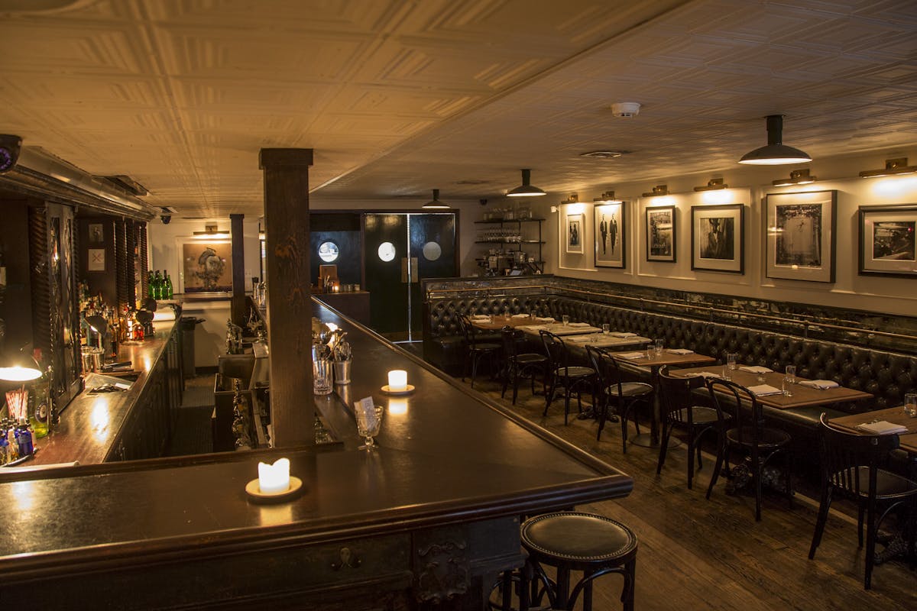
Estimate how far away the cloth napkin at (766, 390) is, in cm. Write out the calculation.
Edge pixels: (746, 387), (782, 393)
Real size ≈ 26.5 cm
Size in the image = √((782 - 746)² + (393 - 387)²) = 36 px
Focal length ≈ 690 px
Distance from the camera = focal length × real size / size in the image = 690 × 26.5 / 36 = 507.9 cm
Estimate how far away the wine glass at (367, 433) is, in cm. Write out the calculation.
Edge pixels: (376, 405), (366, 448)
Real size ≈ 16.2 cm
Size in the image = √((376 - 366)² + (448 - 405)²) = 44 px
Distance from the camera = focal length × real size / size in the image = 690 × 16.2 / 44 = 254.0 cm
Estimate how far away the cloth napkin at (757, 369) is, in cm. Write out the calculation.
Edge pixels: (739, 369), (771, 369)
Real size ≈ 27.7 cm
Size in the image = 771 - 739 = 32 px
Distance from the camera = focal length × real size / size in the image = 690 × 27.7 / 32 = 597.3 cm
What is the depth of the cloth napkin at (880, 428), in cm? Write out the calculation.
Edge pixels: (859, 427), (906, 428)
Real size ≈ 27.7 cm
Size in the image = √((906 - 859)² + (428 - 427)²) = 47 px
Distance from the camera = focal length × real size / size in the image = 690 × 27.7 / 47 = 406.7 cm
